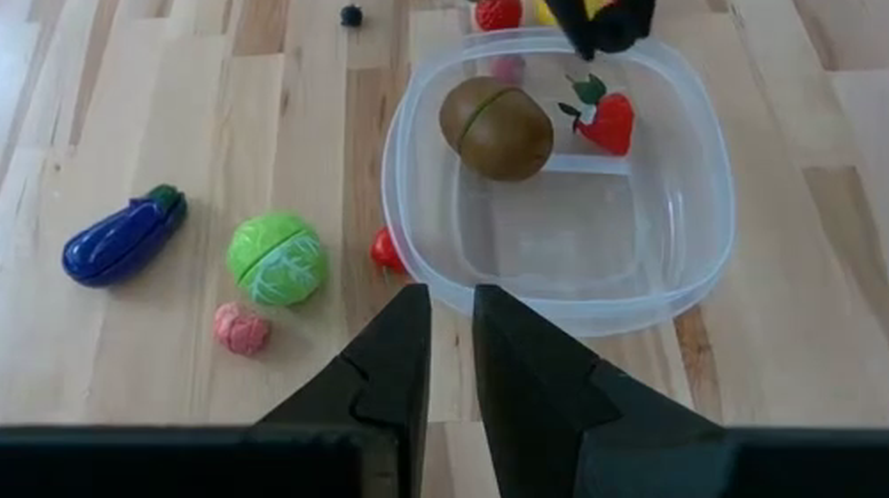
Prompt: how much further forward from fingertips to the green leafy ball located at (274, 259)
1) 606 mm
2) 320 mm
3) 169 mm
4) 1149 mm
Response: 3

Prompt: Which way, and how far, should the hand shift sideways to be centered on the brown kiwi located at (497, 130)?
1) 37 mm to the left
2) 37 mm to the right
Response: 2

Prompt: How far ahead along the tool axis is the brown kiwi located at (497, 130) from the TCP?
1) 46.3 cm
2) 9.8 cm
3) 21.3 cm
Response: 3

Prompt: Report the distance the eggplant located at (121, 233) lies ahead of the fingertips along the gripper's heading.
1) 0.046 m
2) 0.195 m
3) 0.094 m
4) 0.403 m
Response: 2

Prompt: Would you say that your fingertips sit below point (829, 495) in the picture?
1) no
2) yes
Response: 1

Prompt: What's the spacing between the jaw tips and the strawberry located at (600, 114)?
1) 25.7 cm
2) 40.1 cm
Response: 1

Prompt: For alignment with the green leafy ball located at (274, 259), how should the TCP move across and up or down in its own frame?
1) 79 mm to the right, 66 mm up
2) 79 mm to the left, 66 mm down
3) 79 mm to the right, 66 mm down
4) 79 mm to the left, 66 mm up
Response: 2

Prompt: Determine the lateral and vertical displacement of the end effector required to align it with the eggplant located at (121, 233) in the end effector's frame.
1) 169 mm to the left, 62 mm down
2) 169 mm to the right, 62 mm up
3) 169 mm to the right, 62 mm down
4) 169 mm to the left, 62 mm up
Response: 1

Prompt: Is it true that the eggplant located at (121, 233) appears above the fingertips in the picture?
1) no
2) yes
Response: 2

